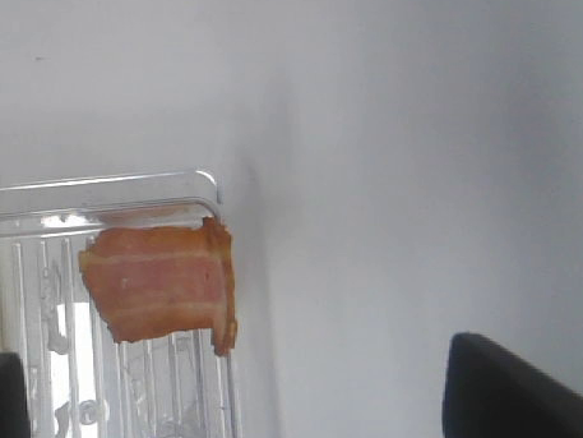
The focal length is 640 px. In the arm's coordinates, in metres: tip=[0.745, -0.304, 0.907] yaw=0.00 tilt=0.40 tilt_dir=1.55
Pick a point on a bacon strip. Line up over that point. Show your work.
Bacon strip: pixel (157, 281)
Going straight down, the gripper lands at: (213, 308)
Error right in the image ~ -0.024 m
Error up in the image ~ 0.012 m
Image right, in the arm's axes = (cos(yaw), sin(yaw)) = (cos(0.00), sin(0.00)) = (1.000, 0.000)
Image up, in the arm's axes = (-sin(yaw), cos(yaw)) = (0.000, 1.000)
Move = error right * image right + error up * image up = -0.024 * (1.000, 0.000) + 0.012 * (0.000, 1.000) = (-0.024, 0.012) m
Target = tip + move = (0.745, -0.304) + (-0.024, 0.012) = (0.721, -0.292) m
Length of the move = sqrt((-0.024)**2 + 0.012**2) = 0.027 m
Lined up before moving (within 0.02 m)? 0.027 >= 0.02, so no
